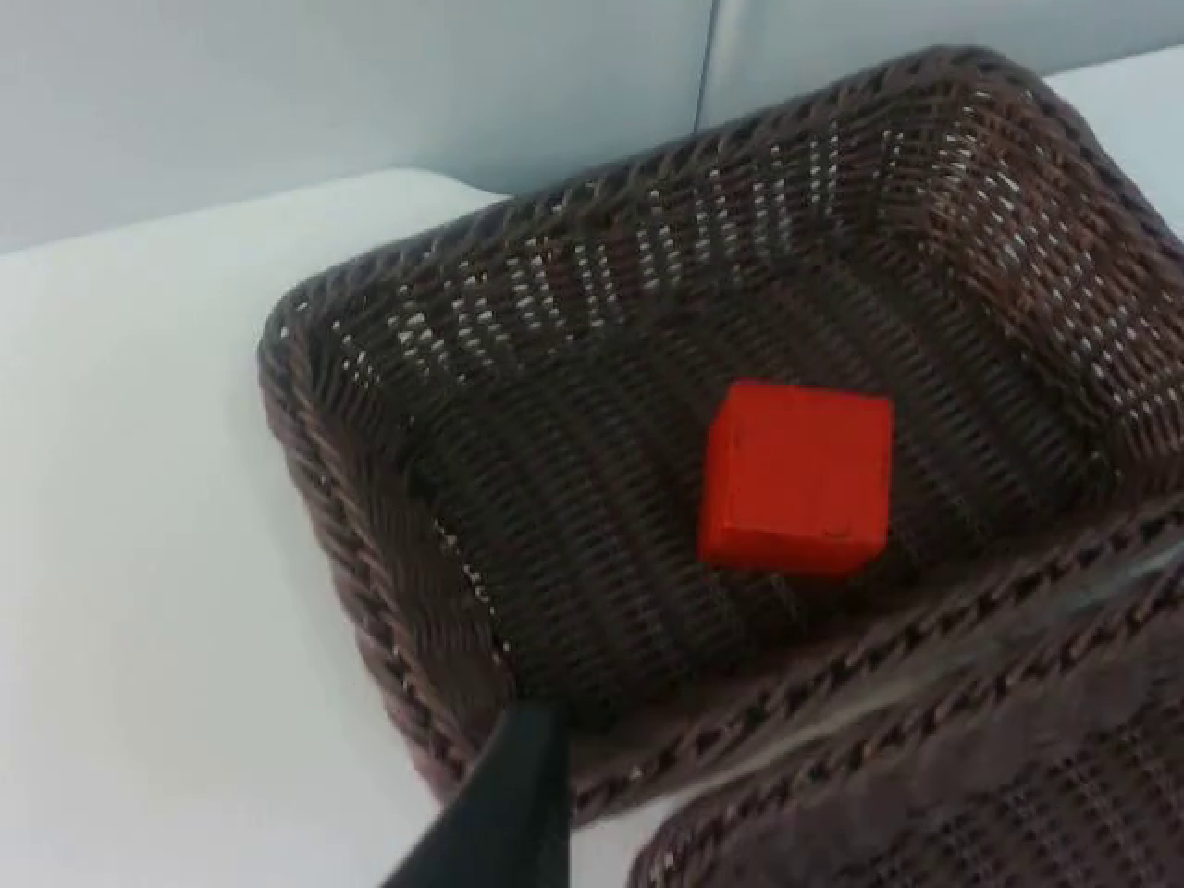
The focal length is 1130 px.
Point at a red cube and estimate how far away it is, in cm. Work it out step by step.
Pixel: (800, 457)
Endpoints: (790, 572), (806, 388)
Size in pixels = √((806 − 790)² + (572 − 388)²) = 185 px
Physical size ≈ 5.9 cm
Depth = focal length × physical size ÷ size in pixels = 1130 × 5.9 ÷ 185 = 36.0 cm
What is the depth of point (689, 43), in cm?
45.1
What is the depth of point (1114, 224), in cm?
38.5
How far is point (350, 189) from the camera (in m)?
0.461
